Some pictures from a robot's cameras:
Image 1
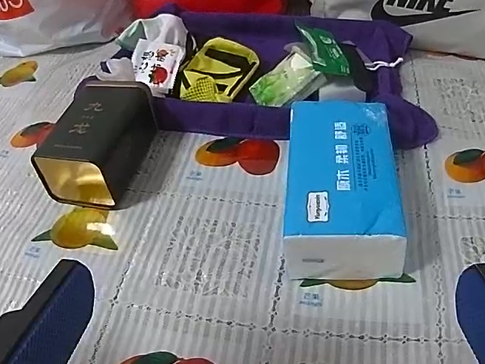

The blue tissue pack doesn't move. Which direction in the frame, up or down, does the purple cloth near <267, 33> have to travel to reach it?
down

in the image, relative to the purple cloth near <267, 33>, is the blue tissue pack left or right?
right

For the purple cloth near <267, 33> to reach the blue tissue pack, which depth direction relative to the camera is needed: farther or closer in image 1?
closer

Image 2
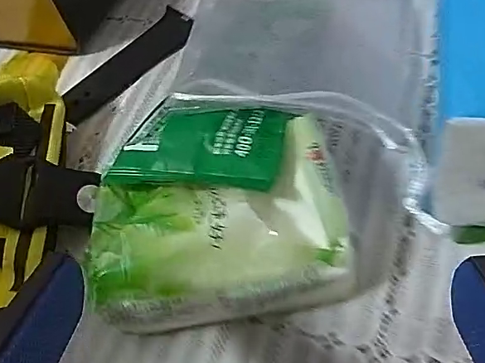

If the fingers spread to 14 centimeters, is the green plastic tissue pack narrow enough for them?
Yes.

